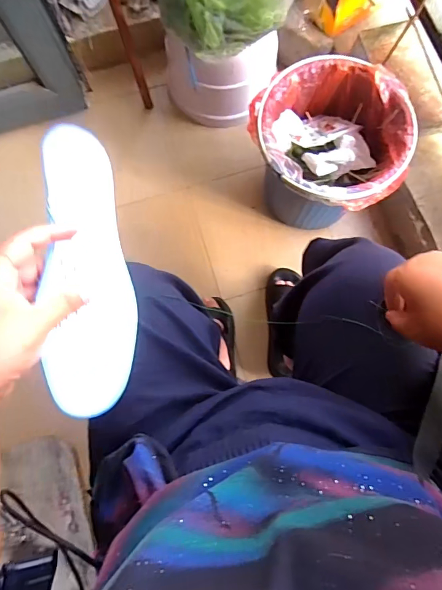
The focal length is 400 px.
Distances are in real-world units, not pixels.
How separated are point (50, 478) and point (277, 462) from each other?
581mm

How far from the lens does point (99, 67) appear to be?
1.022 m

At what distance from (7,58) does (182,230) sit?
0.626 meters

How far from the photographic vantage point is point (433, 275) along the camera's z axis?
315 millimetres

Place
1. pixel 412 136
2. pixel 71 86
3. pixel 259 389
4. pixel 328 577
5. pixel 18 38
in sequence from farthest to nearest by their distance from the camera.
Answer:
pixel 71 86 → pixel 18 38 → pixel 412 136 → pixel 259 389 → pixel 328 577

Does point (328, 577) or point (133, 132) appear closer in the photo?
point (328, 577)

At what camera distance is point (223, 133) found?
1037 mm

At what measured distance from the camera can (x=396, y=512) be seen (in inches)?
8.33

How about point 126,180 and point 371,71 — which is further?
point 126,180

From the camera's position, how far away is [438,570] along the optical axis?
174 mm

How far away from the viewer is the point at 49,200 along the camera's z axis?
12.99 inches

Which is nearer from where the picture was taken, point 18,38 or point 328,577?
point 328,577

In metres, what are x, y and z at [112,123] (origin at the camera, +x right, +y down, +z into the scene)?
(-0.290, -0.459, 1.054)

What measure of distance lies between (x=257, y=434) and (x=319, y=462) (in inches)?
2.45

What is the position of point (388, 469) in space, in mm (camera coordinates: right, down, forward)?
(124, 129, 295)

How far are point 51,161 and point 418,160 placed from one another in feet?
2.697

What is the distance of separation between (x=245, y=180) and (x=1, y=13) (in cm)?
59.2

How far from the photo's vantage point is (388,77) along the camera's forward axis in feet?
2.374

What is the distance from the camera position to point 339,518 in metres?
0.218

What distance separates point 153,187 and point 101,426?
0.739m

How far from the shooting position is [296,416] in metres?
0.346

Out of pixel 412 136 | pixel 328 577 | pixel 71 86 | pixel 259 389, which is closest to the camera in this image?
pixel 328 577

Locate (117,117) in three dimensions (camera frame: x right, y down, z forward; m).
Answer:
(-0.279, -0.479, 1.058)
